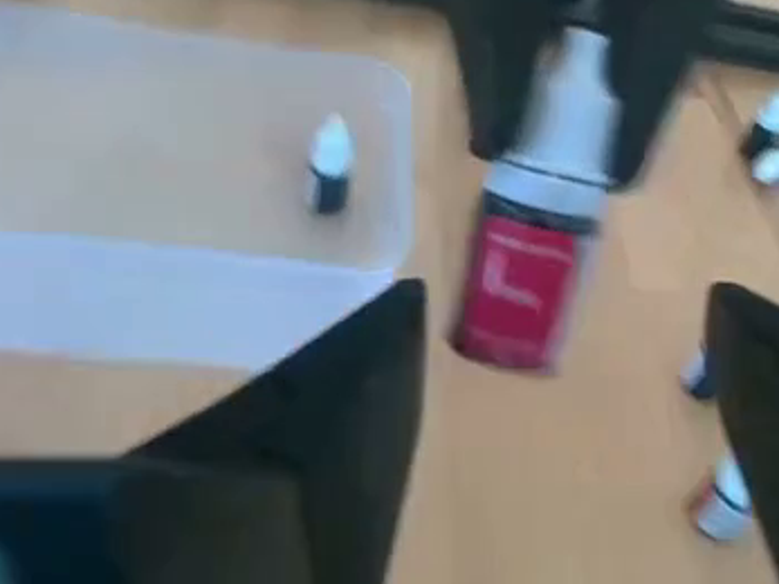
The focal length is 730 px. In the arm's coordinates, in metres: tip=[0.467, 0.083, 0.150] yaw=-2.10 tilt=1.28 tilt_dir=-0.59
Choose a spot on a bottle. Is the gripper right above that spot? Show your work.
Bottle: pixel (548, 183)
Going straight down, the gripper lands at: (569, 323)
Error right in the picture ≈ -0.008 m
Error up in the picture ≈ 0.007 m
Picture right, in the arm's axes = (cos(yaw), sin(yaw)) = (cos(-2.10), sin(-2.10)) = (-0.505, -0.863)
Picture up, in the arm's axes = (-sin(yaw), cos(yaw)) = (0.863, -0.505)
Move = error right × picture right + error up × picture up = -0.008 × (-0.505, -0.863) + 0.007 × (0.863, -0.505) = (0.010, 0.003) m
Goal = tip + move = (0.467, 0.083) + (0.010, 0.003) = (0.477, 0.086) m
Distance to move = √(0.010² + 0.003²) = 0.010 m
Lined up (within 0.02 m)? 0.010 < 0.02, so yes
